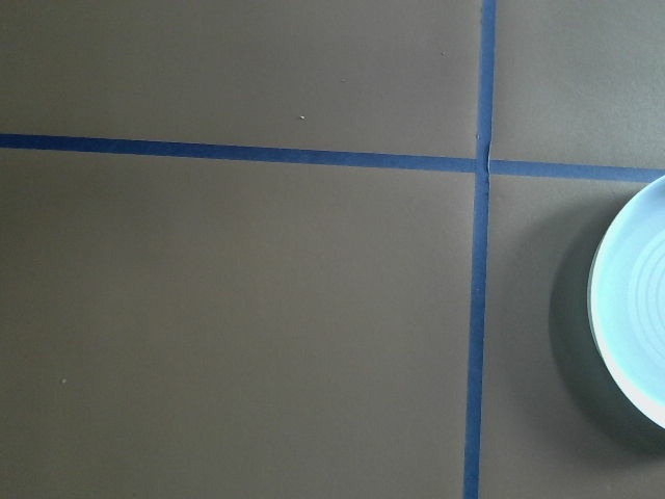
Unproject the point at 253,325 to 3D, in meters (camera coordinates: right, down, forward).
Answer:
(-0.053, 0.045, 0.330)

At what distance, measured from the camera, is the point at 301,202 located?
33.6 centimetres

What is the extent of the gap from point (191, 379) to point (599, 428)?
275mm

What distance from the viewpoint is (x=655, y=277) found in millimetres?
330

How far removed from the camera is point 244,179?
33.6cm

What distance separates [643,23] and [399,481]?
0.361 metres

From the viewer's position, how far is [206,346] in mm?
329

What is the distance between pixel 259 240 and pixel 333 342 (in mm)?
85

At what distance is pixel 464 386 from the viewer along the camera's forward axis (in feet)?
1.080

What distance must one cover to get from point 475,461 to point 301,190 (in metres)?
0.216

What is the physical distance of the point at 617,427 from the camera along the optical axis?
12.91 inches

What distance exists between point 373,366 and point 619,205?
0.203 m

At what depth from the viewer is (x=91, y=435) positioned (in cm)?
32.4

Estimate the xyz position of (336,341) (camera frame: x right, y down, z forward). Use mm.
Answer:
(3, 56, 330)

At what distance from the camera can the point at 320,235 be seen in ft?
1.097

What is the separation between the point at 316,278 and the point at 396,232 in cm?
6.3

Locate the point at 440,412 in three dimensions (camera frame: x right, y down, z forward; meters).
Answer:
(0.073, 0.103, 0.328)

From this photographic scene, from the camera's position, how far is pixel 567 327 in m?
0.332
